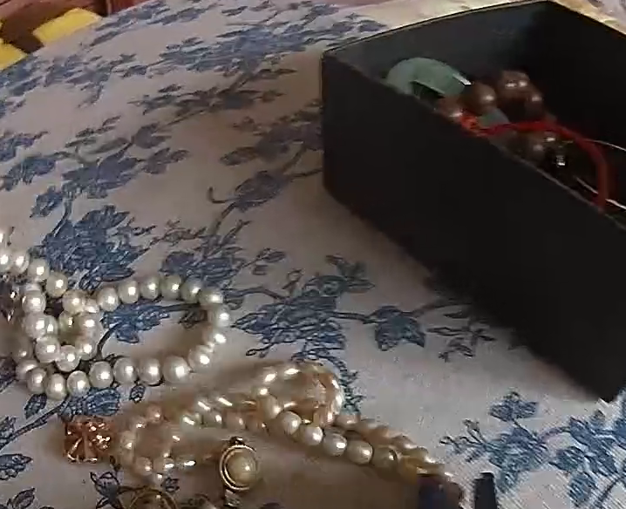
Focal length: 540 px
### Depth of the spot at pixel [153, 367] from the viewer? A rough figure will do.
15 cm, roughly.

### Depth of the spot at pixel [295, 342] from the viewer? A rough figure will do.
16 cm, roughly.

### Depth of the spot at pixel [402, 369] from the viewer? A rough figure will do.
15 cm, roughly.

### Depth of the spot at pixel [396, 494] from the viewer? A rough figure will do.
12 cm, roughly.

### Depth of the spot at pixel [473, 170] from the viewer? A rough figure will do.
13 cm, roughly.

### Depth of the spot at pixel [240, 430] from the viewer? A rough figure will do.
14 cm, roughly.

